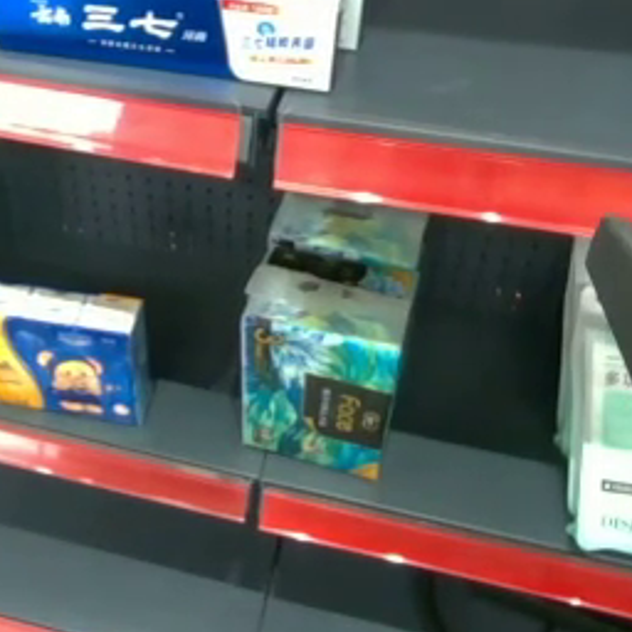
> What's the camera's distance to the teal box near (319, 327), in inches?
25.5 inches
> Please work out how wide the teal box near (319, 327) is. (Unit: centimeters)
12.9 centimeters
